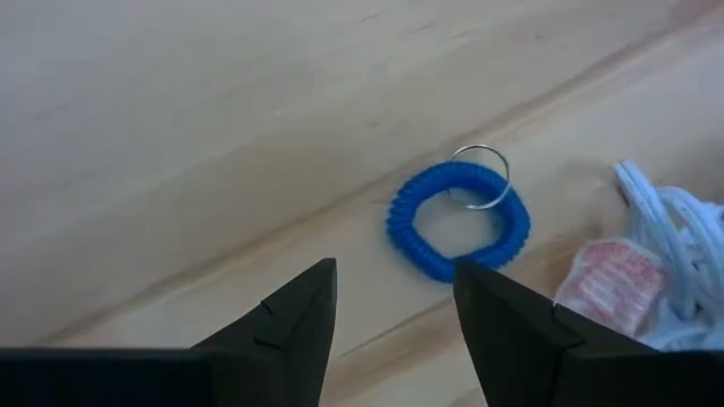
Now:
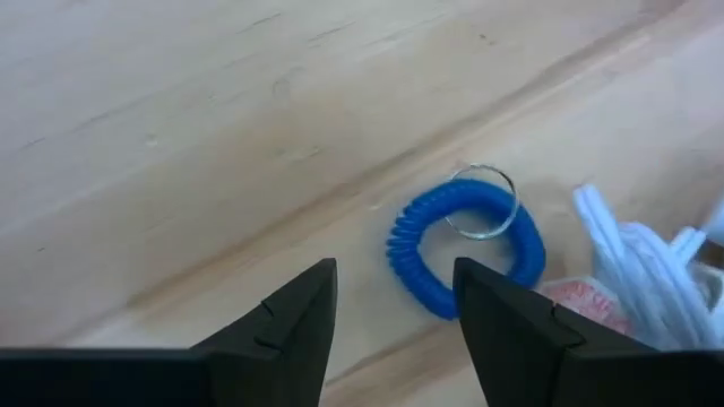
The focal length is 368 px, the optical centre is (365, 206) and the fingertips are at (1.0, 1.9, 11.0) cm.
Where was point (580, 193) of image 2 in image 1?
[622, 168]
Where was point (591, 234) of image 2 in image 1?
[634, 199]
